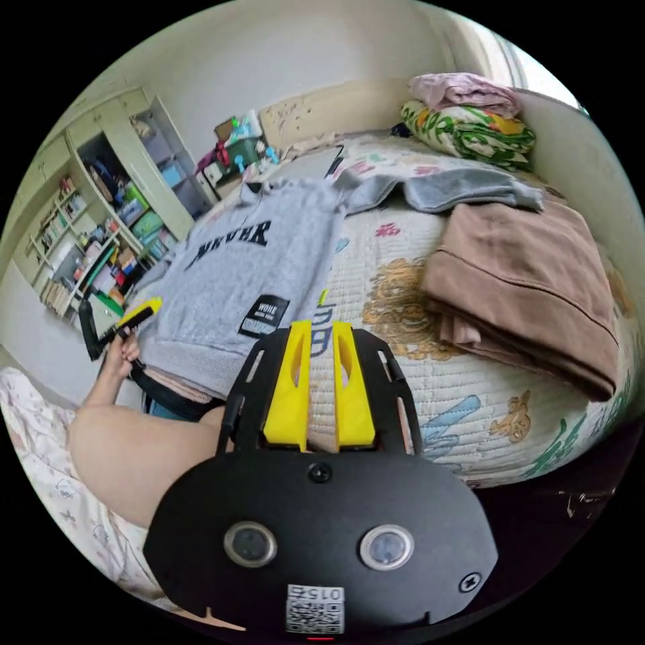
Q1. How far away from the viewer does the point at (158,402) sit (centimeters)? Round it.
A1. 43 cm or so.

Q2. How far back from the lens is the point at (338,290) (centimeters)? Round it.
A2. Looks like 40 cm.

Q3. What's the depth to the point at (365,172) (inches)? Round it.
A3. Somewhere near 29 in.

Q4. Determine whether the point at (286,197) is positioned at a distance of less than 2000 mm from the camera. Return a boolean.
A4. True

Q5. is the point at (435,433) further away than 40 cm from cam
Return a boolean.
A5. False

